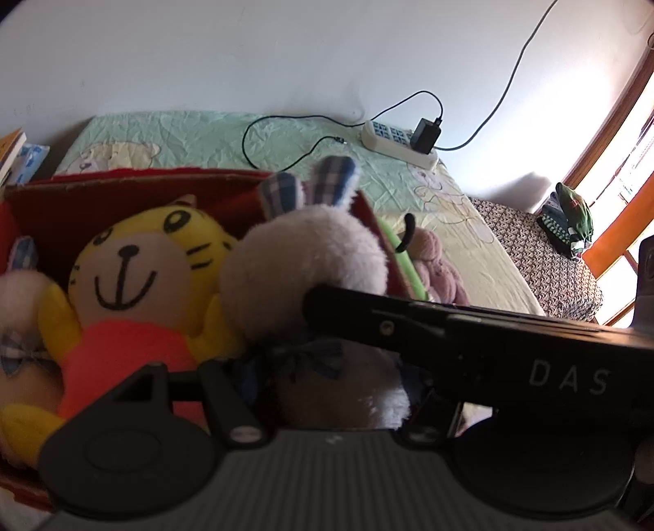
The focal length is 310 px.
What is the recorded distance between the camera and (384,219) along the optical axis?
1.404ft

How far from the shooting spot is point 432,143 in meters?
0.553

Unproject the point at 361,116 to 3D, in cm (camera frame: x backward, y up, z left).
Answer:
(-62.3, 35.0, -5.6)

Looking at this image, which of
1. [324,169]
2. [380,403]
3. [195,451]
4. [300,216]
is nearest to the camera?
[195,451]

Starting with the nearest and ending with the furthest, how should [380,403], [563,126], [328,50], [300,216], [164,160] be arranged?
1. [380,403]
2. [300,216]
3. [164,160]
4. [328,50]
5. [563,126]

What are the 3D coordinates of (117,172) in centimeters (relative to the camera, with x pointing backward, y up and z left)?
(-15.7, 6.6, 14.6)

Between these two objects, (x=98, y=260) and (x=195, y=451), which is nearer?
(x=195, y=451)

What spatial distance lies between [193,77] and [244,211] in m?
0.424

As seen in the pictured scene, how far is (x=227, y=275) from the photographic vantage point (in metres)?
0.130

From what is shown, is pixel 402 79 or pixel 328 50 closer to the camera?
pixel 328 50

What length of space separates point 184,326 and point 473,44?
781mm

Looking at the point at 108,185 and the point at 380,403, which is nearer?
the point at 380,403

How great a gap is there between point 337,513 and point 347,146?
23.00 inches

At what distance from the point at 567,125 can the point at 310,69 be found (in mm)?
972

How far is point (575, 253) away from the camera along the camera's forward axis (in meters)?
0.918

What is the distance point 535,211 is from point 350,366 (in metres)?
1.446

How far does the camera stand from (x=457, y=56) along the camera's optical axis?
1.750ft

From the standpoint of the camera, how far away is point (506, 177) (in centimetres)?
93.7

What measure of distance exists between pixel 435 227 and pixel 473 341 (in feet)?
1.440

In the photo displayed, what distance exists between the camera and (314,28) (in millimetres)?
425

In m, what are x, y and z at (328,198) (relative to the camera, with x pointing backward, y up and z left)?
(-0.165, 0.040, 0.004)

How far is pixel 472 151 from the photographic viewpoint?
797mm

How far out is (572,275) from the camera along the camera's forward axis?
2.911 feet
